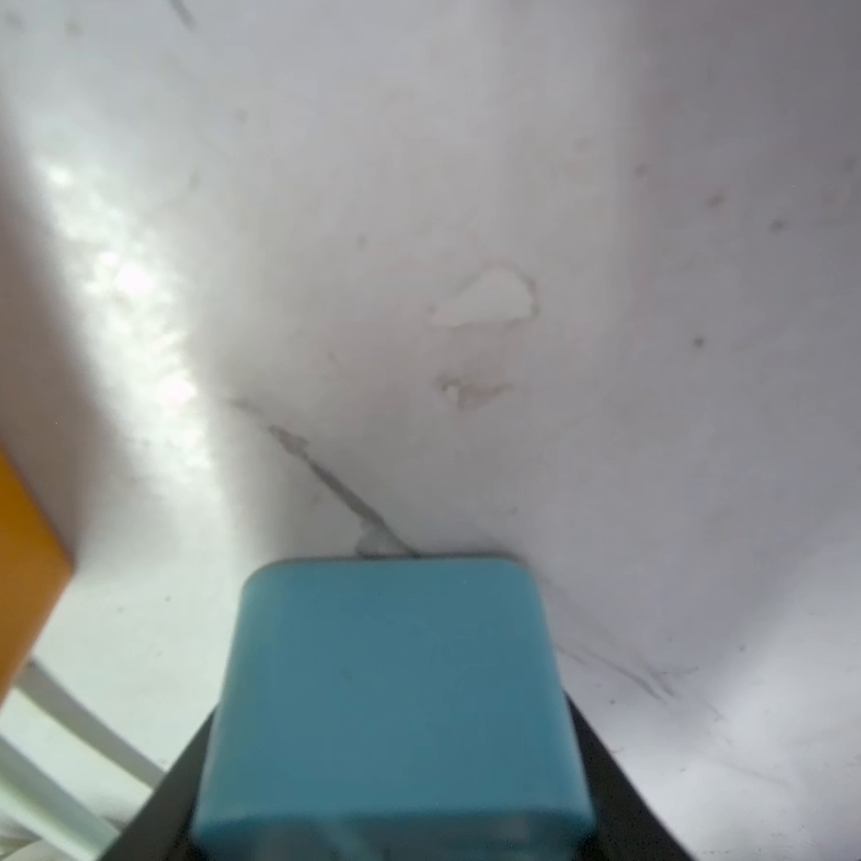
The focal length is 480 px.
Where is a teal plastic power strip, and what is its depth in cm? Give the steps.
Position in the image: (392, 648)
Edges: (216, 708), (568, 708)
Size in pixels = 568 - 216 = 352 px
Physical size ≈ 4.6 cm
Depth = focal length * physical size / size in pixels = 480 * 4.6 / 352 = 6.3 cm
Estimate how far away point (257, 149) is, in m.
0.04
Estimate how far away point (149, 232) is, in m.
0.04
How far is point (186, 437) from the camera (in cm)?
5.9
